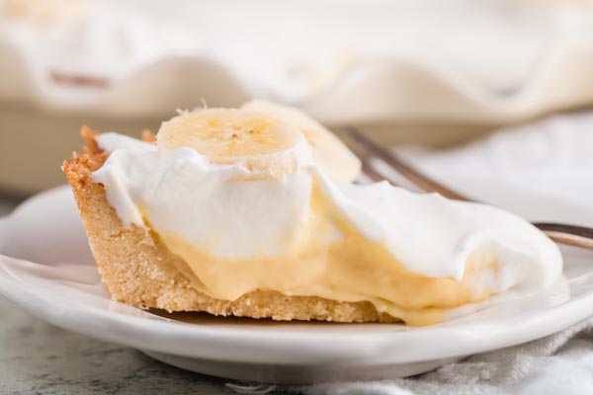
The Euclidean distance from the pale yellow custard filling at (333,270) to the whipped cream topping at (287,212) measures 1.7 centimetres.
Along its longest axis, the dessert on plate measures 10.6 centimetres.
Tip to tip, the pale yellow custard filling measures about 7.5 centimetres.
If the whipped cream topping at (287,212) and the banana slice at (237,138) were placed side by side, the bigger would be the whipped cream topping.
From the lens, the dessert on plate is about 29.1 centimetres away.
